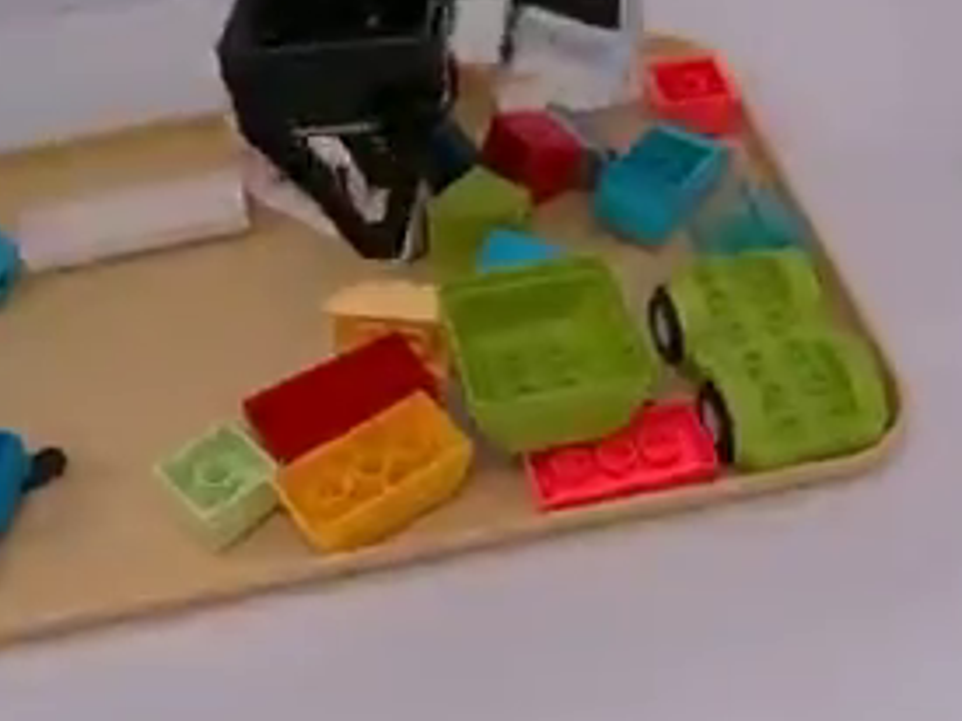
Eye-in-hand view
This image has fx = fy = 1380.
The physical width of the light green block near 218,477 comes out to 0.03 meters.
